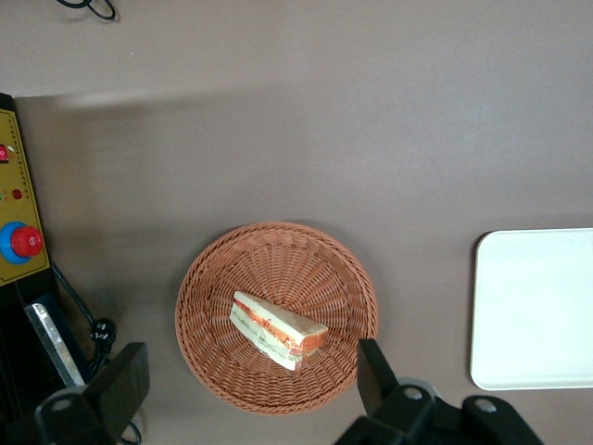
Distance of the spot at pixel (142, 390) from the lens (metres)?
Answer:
0.140 m
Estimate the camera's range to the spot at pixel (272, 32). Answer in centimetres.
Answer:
51.6 cm
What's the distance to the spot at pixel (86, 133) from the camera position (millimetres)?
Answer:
536 mm
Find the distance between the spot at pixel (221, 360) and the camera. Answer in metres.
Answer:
0.577 m
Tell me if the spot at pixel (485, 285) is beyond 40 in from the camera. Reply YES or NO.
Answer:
NO
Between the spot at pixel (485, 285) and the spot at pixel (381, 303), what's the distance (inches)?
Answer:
6.6 in
